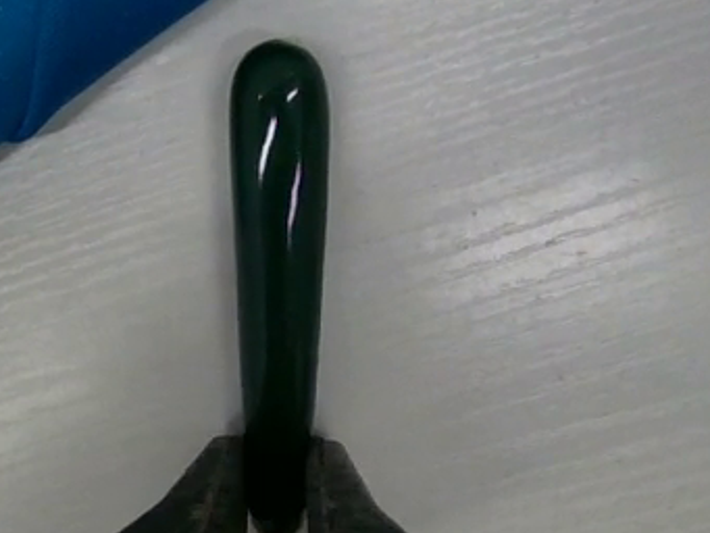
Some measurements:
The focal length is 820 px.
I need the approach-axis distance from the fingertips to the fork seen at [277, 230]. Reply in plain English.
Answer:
Along the gripper's pointing direction, the fork seen at [277, 230] lies ahead of the fingertips by 0.014 m.
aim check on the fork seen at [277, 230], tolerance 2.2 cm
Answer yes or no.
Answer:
no
